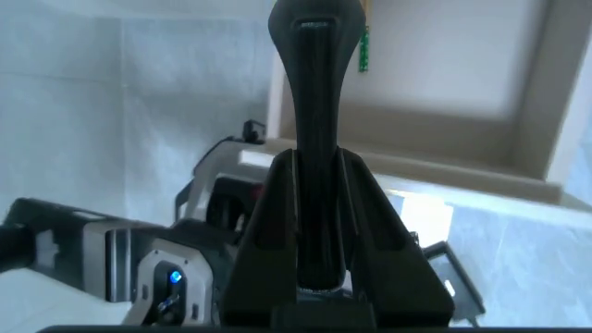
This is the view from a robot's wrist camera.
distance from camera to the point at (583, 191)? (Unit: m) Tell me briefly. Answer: 0.683 metres.
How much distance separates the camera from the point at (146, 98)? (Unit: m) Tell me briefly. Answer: Roughly 1.131 metres.
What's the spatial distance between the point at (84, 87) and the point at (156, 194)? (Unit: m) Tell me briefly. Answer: Somewhere around 0.464 metres.
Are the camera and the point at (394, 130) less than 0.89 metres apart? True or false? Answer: true
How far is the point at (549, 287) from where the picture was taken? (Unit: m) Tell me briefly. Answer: 0.750 metres, roughly.
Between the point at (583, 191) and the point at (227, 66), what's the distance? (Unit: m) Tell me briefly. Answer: Best guess: 1.003 metres.
